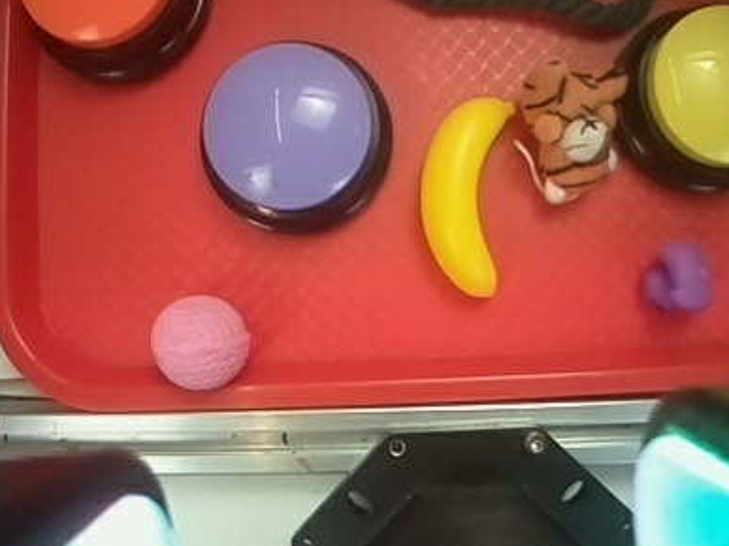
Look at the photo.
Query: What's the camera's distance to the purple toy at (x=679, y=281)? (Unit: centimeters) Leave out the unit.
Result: 26.0
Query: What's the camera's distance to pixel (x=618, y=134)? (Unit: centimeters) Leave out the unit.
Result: 28.7
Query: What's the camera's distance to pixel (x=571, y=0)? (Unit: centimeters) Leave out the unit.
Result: 27.6
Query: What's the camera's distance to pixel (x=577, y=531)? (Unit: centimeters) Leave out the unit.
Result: 27.0
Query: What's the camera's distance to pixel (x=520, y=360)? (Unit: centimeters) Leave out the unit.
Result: 28.9
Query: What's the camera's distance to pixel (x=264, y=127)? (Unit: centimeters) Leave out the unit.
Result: 27.1
